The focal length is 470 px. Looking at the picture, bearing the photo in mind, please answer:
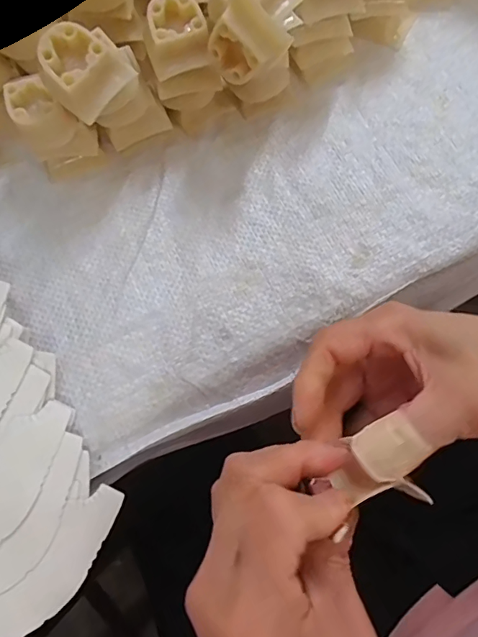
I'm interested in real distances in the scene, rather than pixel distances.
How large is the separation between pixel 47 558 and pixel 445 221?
293 mm

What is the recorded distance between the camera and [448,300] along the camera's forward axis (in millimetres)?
327

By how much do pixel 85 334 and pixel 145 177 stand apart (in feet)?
0.357

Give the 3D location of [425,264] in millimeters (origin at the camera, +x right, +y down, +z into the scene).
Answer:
(112, -32, 281)

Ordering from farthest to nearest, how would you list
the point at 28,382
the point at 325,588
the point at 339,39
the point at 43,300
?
the point at 339,39
the point at 43,300
the point at 28,382
the point at 325,588

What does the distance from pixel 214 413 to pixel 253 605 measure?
0.405ft

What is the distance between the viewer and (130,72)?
9.84 inches

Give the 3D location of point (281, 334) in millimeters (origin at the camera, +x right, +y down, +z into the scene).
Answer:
(24, 9, 268)

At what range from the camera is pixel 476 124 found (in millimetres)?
310

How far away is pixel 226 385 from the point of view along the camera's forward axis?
10.35 inches

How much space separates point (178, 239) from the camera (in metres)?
0.286

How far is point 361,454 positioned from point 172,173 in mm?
209

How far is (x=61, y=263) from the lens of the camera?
28.5cm

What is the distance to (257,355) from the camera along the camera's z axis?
0.872ft

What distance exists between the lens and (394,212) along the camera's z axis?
29.1 centimetres

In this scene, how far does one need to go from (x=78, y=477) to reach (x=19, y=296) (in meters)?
0.112

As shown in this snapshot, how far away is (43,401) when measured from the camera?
250mm

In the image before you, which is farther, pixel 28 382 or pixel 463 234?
pixel 463 234

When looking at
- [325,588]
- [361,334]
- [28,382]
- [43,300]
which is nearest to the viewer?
[325,588]

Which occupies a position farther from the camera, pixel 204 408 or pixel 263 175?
pixel 263 175

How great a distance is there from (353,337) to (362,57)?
0.742 ft

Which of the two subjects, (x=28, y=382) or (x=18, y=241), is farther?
(x=18, y=241)

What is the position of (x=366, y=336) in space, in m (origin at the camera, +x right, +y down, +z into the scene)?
(0.055, 0.008, 0.202)
